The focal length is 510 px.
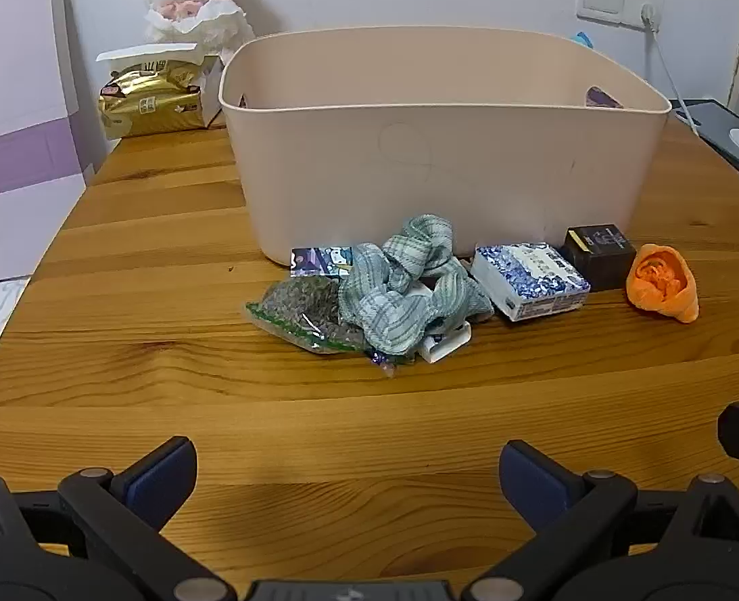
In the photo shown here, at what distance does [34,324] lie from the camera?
298mm

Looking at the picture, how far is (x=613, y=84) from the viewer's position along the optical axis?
0.347 m

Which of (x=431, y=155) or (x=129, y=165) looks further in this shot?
(x=129, y=165)

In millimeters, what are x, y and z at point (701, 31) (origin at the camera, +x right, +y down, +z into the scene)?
(614, -500, 681)

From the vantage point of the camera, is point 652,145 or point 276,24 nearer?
point 652,145

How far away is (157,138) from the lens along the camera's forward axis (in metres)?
0.512

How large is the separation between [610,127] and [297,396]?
0.238 meters

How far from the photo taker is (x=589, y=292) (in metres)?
0.314

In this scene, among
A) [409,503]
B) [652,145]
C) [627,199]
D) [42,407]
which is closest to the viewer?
[409,503]

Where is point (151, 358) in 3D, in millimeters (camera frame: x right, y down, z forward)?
(-128, 33, 276)

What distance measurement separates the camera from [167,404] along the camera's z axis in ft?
0.824

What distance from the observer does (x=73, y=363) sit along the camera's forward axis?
0.272 meters

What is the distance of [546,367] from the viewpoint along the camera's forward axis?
0.879 ft

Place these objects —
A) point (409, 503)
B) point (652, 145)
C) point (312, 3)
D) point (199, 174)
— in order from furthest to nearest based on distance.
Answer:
point (312, 3) → point (199, 174) → point (652, 145) → point (409, 503)

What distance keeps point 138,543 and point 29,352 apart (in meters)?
0.283

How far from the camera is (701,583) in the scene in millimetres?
51

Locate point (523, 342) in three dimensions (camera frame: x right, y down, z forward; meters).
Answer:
(0.089, 0.024, 0.283)

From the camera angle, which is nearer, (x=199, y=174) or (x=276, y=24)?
(x=199, y=174)

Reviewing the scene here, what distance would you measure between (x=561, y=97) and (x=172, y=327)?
1.272 feet

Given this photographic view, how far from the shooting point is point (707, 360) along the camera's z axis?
0.879 feet

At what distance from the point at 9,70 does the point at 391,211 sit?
0.655 meters

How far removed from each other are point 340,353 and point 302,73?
0.263m

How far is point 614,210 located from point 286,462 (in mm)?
268
